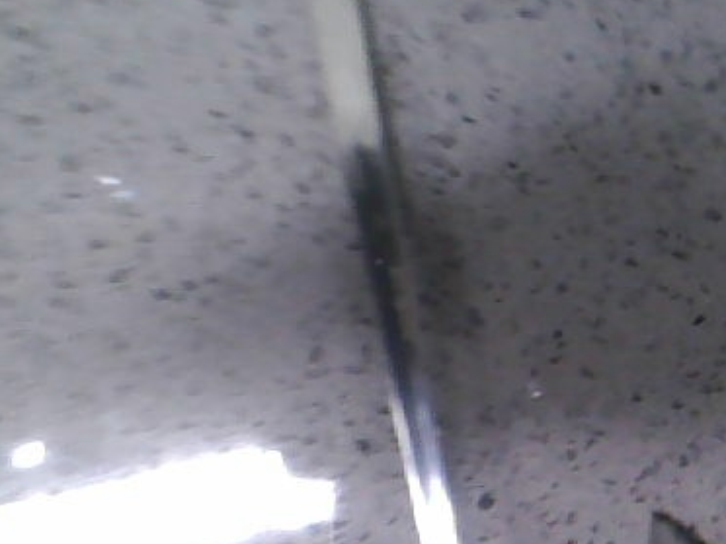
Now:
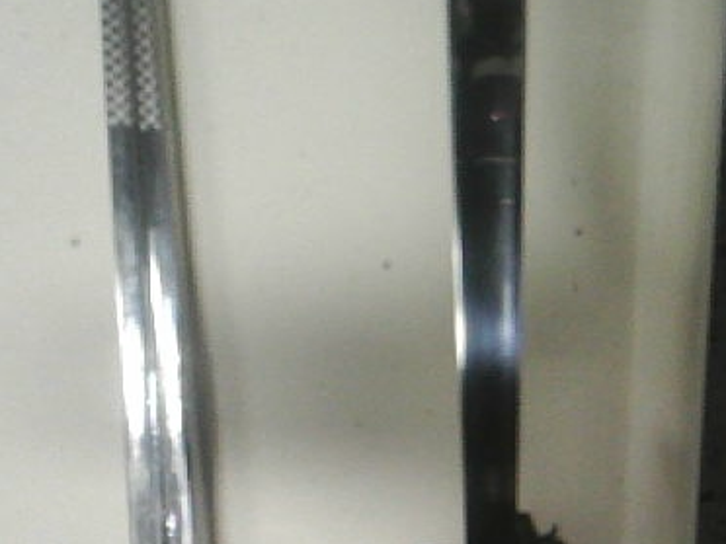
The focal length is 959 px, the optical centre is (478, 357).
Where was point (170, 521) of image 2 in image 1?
out of view
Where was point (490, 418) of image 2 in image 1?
moved
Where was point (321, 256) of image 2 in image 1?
out of view
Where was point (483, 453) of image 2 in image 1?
moved
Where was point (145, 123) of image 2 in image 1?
out of view
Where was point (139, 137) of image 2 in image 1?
out of view
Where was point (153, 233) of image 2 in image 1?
out of view
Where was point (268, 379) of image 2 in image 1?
out of view
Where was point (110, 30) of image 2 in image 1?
out of view
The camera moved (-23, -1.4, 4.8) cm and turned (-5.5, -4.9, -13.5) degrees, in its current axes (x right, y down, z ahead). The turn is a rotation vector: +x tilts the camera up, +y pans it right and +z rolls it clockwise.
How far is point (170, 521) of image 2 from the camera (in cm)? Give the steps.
Same point in image 1: out of view, so can't triangulate
Depth ≈ 15.5 cm
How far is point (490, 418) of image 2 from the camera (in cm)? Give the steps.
Same point in image 1: it moved, so can't triangulate
Depth ≈ 10.4 cm
